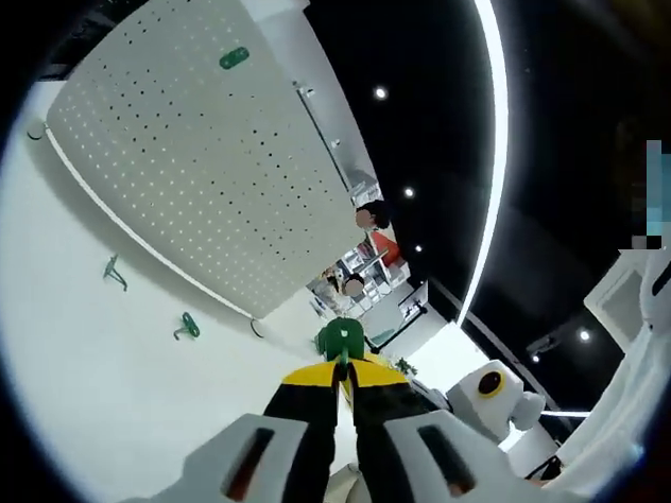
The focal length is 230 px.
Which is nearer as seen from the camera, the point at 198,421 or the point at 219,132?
the point at 198,421

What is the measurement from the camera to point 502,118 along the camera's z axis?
1044mm

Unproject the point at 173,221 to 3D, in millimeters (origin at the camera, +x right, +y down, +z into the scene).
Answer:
(-278, -53, 309)

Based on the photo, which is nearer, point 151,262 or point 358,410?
point 358,410

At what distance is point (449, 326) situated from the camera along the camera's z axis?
4.985 metres

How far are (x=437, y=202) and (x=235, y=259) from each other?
3442 mm

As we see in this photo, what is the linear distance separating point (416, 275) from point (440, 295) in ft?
2.614

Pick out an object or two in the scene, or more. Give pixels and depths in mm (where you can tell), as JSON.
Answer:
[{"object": "white tabletop", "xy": [92, 358]}, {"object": "green hook assembly", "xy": [341, 339], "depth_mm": 133}]

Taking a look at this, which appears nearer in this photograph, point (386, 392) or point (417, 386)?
point (386, 392)

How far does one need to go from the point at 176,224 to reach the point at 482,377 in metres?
0.464

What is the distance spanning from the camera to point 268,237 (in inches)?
17.04

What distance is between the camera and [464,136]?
6.675ft

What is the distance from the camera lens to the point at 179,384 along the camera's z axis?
19.4 cm

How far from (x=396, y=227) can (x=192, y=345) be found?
464.2 centimetres

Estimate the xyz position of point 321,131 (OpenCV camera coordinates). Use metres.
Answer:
(-0.162, -1.319, 2.201)

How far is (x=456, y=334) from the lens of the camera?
15.787 feet

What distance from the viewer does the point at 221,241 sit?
38.2cm

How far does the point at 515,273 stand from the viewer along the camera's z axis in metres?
2.529
